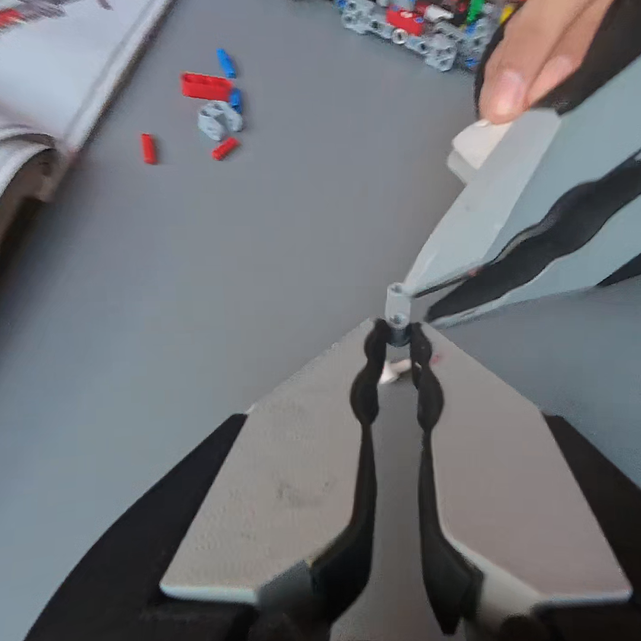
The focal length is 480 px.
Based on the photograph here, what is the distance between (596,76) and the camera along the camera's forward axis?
0.412 feet

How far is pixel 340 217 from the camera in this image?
24.7cm

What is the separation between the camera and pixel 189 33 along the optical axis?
0.29 metres

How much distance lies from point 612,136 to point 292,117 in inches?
7.07

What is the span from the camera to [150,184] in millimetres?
236

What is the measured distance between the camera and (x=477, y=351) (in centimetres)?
22.0

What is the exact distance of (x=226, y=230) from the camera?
0.756 feet

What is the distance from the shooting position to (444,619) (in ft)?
0.50

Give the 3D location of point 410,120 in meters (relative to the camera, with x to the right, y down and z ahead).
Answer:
(0.057, -0.117, 0.293)

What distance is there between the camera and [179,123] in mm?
258

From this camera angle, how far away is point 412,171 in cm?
27.2

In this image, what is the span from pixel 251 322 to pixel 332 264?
0.05 metres

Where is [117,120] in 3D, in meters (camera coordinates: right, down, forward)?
(-0.089, -0.090, 0.251)

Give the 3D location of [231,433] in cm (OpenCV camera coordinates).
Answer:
(-1.6, 2.2, 9.3)
